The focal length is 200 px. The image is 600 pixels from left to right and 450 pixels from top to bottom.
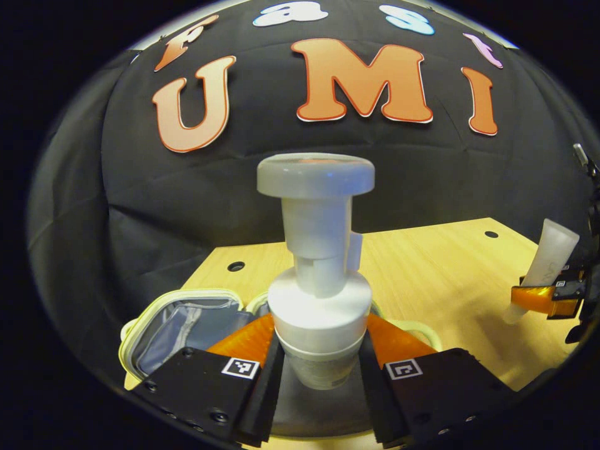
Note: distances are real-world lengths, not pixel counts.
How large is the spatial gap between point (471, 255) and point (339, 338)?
0.61 metres

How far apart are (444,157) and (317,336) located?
26.18 inches

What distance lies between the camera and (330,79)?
14.76 inches

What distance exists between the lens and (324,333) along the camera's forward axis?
7.5 cm

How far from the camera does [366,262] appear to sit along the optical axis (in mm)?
519

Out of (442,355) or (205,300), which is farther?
(205,300)

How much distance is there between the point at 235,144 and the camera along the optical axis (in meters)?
0.50

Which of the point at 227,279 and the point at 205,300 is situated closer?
the point at 205,300

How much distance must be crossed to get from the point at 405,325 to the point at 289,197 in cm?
31.9

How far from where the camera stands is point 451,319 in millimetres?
277

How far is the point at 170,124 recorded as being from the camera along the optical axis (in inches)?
17.86

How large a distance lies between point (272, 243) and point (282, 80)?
0.59m

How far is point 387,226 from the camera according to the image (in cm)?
61.4

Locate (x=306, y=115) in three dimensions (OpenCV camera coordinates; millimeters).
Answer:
(8, -318, 440)

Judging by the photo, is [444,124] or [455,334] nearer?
[455,334]

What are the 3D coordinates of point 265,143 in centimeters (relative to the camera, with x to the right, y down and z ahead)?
(-9.7, -24.9, 49.5)

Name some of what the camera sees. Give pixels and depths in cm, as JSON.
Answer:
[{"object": "white pump bottle", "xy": [319, 275], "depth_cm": 7.7}, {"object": "open suitcase", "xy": [186, 322], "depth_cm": 33.0}, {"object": "wooden table", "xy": [430, 269], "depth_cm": 44.0}]

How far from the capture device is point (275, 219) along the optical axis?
64.0cm
